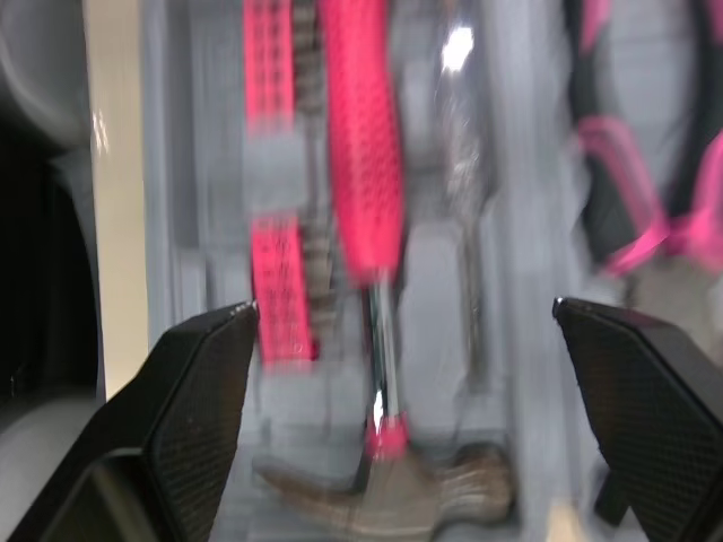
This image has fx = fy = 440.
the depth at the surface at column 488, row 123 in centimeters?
14

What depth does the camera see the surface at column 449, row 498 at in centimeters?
14

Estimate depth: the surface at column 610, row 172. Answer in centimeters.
13

